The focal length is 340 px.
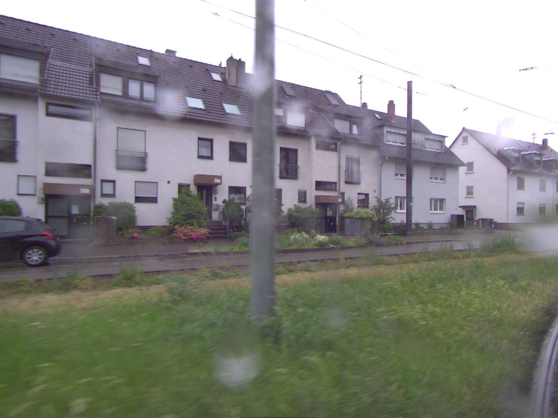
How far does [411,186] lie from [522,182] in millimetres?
18584

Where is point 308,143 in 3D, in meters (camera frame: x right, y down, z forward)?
(2.12, -4.49, 24.43)

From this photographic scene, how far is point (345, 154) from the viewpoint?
26900mm

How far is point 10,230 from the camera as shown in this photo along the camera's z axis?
10086 mm

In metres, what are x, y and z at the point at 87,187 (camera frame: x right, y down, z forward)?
(-9.38, -1.02, 16.93)

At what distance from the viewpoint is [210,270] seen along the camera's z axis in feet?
27.5

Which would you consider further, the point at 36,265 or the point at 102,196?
the point at 102,196

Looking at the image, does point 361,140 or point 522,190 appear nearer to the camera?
point 361,140

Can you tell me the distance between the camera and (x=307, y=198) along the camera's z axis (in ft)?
80.6

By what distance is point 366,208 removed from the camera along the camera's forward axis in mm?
23595

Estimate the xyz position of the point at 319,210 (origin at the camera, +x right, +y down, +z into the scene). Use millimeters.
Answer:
(2938, 116, 24694)

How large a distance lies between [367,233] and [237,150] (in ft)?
36.9

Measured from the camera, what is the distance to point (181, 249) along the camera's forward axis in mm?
14688

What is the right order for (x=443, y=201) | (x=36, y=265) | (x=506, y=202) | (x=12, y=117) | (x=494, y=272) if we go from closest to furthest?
(x=494, y=272)
(x=36, y=265)
(x=12, y=117)
(x=443, y=201)
(x=506, y=202)

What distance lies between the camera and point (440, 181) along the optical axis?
31953 mm

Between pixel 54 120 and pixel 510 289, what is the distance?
19.2 meters

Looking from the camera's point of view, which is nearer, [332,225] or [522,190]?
[332,225]

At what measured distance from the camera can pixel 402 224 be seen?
2505 cm

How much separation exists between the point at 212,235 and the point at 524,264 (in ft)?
47.1

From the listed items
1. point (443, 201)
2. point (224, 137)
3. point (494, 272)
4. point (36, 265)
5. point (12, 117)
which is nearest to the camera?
point (494, 272)

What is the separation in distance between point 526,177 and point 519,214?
172 inches

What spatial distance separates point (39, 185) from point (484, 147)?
41.8m

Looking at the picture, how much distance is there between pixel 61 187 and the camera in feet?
53.9
